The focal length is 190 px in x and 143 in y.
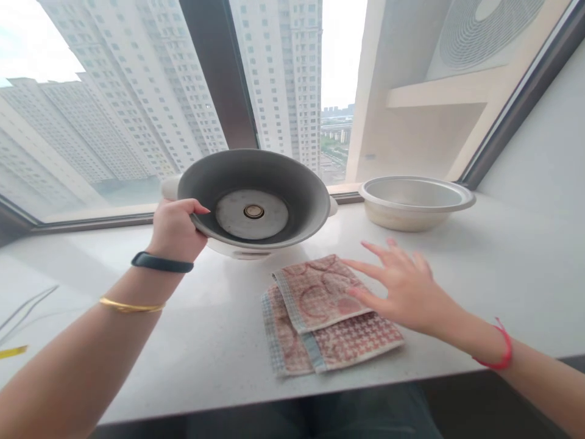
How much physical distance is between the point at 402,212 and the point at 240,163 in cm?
35.8

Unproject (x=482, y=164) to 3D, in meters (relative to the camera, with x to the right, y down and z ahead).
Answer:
(0.580, -0.221, 0.582)

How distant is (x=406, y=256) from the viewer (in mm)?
293

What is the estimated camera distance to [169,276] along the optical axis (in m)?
0.221

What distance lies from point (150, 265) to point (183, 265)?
0.035 metres

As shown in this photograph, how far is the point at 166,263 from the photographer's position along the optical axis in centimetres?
21.3

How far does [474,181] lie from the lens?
0.623m

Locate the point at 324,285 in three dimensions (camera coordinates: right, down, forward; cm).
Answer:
(5.7, 15.0, 33.2)

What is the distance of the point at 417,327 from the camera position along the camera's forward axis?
0.687ft

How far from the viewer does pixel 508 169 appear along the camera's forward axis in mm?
526

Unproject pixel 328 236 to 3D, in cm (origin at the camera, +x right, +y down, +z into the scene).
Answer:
(13.6, 8.4, 72.5)

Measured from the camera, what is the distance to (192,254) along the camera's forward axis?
0.234m

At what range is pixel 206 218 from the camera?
0.344 meters

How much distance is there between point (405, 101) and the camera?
0.990 metres
